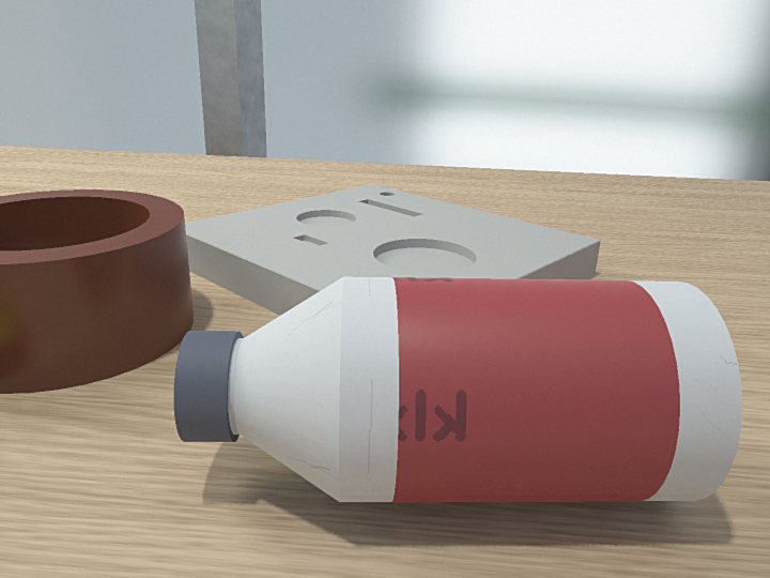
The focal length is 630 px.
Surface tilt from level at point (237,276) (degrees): 90
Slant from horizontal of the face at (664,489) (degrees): 64
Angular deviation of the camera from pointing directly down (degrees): 68
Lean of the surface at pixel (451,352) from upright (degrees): 48
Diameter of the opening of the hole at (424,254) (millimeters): 51
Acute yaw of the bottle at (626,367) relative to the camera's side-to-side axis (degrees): 2
